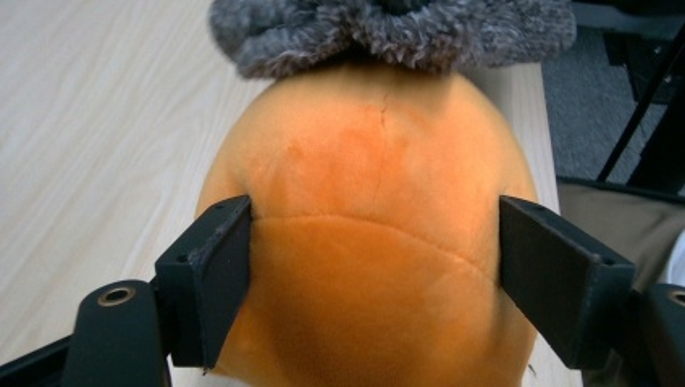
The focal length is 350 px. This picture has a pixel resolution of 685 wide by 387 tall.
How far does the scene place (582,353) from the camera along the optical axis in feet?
0.218

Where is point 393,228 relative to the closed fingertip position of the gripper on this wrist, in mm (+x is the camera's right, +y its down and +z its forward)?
(2, 0, -34)

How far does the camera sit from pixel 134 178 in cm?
22.4

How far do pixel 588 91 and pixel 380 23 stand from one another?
128.5cm

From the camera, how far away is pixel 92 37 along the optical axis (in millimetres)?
312

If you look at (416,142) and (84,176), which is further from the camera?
(84,176)

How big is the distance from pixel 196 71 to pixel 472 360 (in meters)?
0.277

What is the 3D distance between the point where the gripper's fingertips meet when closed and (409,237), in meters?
0.035

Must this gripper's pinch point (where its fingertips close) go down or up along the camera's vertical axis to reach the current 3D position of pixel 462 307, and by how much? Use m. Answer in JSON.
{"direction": "down", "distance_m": 0.018}

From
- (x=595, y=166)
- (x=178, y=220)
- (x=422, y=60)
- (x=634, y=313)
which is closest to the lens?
(x=634, y=313)

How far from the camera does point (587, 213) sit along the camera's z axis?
30.5 centimetres

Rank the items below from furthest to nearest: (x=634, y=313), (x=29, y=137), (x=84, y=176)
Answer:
1. (x=29, y=137)
2. (x=84, y=176)
3. (x=634, y=313)

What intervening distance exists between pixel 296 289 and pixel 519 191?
0.215ft

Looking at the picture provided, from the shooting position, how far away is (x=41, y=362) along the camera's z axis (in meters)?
0.054

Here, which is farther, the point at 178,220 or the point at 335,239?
the point at 178,220

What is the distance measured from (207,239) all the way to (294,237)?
0.068 ft

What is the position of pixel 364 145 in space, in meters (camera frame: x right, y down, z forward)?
(0.005, -0.011, 0.081)

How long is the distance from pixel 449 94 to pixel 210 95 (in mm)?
215

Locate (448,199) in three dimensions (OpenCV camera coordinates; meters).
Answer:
(0.024, 0.001, 0.081)

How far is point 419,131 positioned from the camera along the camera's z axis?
82mm

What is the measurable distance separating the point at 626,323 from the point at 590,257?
0.045 feet

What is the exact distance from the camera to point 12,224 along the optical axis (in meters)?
0.213

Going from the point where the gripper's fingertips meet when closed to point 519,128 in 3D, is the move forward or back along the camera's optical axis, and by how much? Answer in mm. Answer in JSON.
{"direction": "forward", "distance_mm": 109}

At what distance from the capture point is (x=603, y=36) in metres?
1.214

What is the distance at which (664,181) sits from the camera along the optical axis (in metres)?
0.416

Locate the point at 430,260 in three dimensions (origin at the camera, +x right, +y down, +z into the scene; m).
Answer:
(0.020, 0.015, 0.079)
